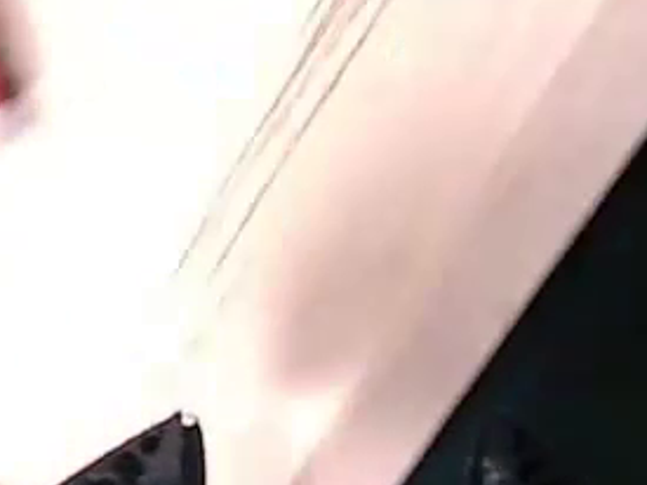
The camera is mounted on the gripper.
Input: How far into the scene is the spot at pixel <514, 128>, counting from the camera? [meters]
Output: 0.126 m
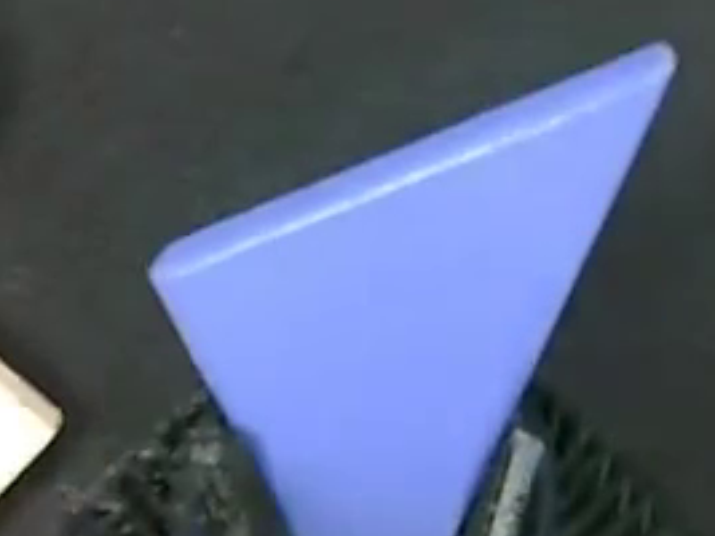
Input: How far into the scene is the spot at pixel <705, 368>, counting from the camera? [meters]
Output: 0.210 m
